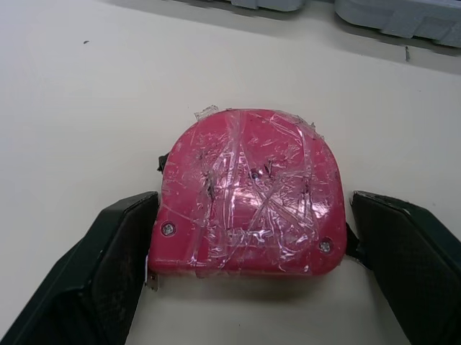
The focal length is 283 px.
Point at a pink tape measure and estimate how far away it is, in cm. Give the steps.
Position in the image: (249, 189)
Opposite edges: (160, 199), (341, 185)
Span in the image = sqrt((341 - 160)^2 + (199 - 185)^2) = 182 px
Actual span: about 5.4 cm
Distance = focal length * actual span / span in the image = 283 * 5.4 / 182 = 8.4 cm
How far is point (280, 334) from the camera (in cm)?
8.2
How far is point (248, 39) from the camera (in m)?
0.141
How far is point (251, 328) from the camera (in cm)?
8.3
